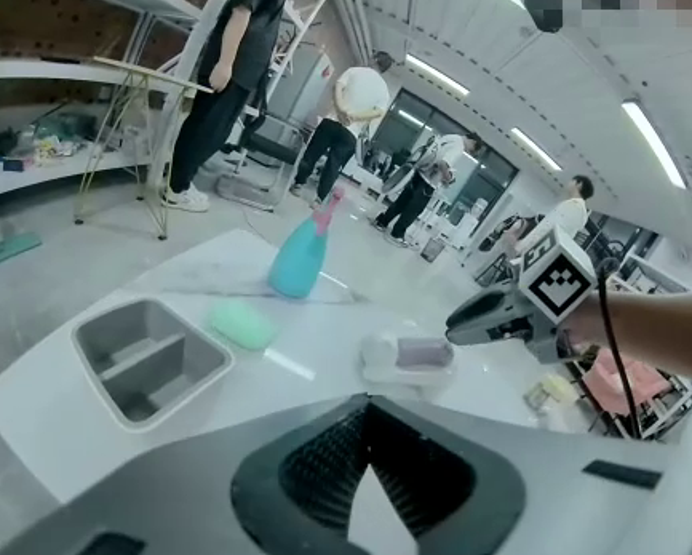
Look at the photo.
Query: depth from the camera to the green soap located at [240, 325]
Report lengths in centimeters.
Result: Maybe 28.4 centimeters.
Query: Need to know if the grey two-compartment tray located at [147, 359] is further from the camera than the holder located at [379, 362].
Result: no
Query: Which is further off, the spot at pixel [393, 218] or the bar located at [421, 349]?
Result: The spot at pixel [393, 218], I'd say.
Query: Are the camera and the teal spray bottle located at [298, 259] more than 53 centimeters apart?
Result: no
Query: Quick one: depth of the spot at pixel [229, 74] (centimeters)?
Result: Approximately 85.6 centimeters.
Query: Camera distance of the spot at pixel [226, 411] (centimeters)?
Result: 21.2 centimeters.
